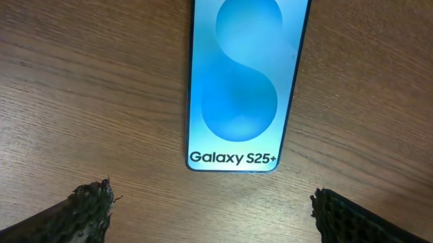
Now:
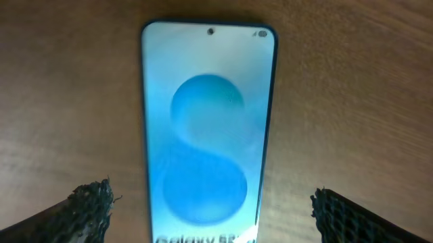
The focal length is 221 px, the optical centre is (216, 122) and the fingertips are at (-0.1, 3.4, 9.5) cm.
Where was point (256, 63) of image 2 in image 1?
out of view
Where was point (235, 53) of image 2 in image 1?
out of view
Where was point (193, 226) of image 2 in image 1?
[224, 143]
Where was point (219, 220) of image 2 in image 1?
[249, 139]
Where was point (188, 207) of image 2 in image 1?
[222, 124]
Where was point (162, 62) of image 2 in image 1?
out of view
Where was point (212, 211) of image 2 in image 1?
[242, 129]
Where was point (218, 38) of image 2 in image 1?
out of view
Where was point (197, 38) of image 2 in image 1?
out of view
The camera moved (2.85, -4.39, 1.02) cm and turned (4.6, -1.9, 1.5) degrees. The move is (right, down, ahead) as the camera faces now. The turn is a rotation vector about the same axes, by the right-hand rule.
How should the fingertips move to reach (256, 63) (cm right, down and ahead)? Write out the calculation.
Same point in image 1: out of view, so can't triangulate
Depth by eye ≈ 12.8 cm
Right of the camera = (x - centre x) · depth / focal length = (256 - 216) · 12.8 / 221 = 2.3 cm
Down from the camera = (y - centre y) · depth / focal length = (63 - 122) · 12.8 / 221 = -3.4 cm
Offset = (right, down, depth) - fingertips = (2.3, -3.4, 12.8) - (-0.1, 3.4, 9.5) = (2.4, -6.8, 3.3) cm
Between the fingers? no
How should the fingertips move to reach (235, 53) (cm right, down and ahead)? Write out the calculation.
Same point in image 1: out of view, so can't triangulate
Depth by eye ≈ 12.6 cm
Right of the camera = (x - centre x) · depth / focal length = (235 - 216) · 12.6 / 221 = 1.1 cm
Down from the camera = (y - centre y) · depth / focal length = (53 - 122) · 12.6 / 221 = -3.9 cm
Offset = (right, down, depth) - fingertips = (1.1, -3.9, 12.6) - (-0.1, 3.4, 9.5) = (1.2, -7.3, 3.1) cm
Between the fingers? no
